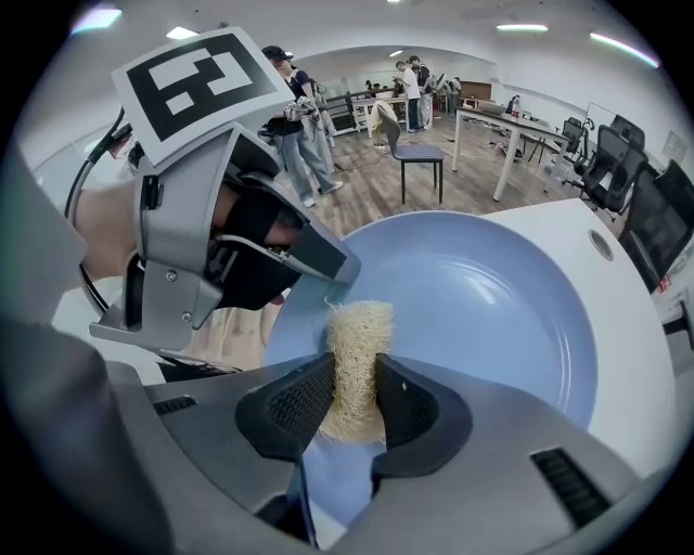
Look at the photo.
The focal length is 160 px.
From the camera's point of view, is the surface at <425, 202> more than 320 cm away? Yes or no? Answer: no
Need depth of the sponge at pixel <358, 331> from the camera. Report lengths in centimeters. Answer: The camera is 10.4 cm from the sponge at pixel <358, 331>.
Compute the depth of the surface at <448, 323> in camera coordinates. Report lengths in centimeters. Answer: The camera is 11.7 cm from the surface at <448, 323>.
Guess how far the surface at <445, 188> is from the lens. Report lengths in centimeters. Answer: I'd estimate 144.3 cm.
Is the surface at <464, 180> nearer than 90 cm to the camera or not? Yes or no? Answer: no
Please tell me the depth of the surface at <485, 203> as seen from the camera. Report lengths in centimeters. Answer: It's roughly 122.4 cm from the lens.
